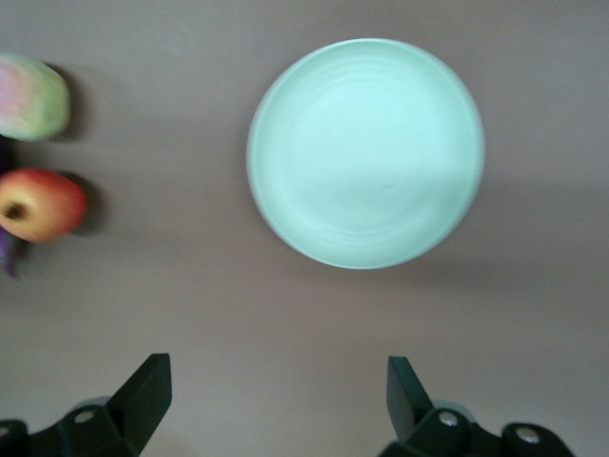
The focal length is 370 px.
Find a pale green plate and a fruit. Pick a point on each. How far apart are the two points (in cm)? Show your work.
Pale green plate: pixel (366, 142), depth ≈ 37.8 cm
Fruit: pixel (43, 205), depth ≈ 36.8 cm
Offset across the image ≈ 33.4 cm
Depth offset = 37.8 - 36.8 = 1.0 cm
Straight-line distance = √(offset across the image² + depth offset²) = √(33.4² + 1.0²) = 33.4 cm
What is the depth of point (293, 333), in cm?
46.1
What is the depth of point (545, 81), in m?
0.350
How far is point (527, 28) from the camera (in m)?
0.338
